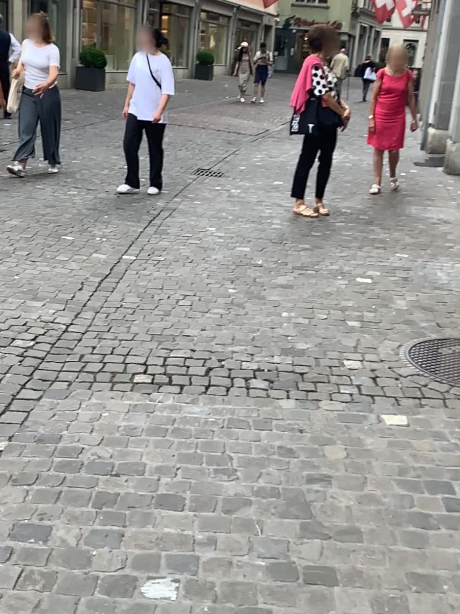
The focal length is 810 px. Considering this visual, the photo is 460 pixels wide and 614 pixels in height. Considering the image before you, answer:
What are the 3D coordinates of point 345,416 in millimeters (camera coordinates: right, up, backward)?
(465, -443, -3297)

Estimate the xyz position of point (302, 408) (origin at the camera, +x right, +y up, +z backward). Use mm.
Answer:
(299, -418, -3343)

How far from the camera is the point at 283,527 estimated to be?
250 centimetres

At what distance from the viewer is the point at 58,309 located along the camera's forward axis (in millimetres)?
4343

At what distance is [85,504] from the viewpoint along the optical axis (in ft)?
8.37

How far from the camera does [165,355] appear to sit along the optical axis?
3.81m

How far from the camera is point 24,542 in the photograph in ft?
7.69

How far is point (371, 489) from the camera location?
2743 mm

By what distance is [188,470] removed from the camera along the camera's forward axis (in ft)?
9.18

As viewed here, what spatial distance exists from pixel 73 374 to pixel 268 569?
154 cm

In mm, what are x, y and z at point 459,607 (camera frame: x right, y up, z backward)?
(609, -797, -2182)

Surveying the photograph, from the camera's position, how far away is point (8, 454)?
283cm

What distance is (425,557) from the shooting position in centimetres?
239
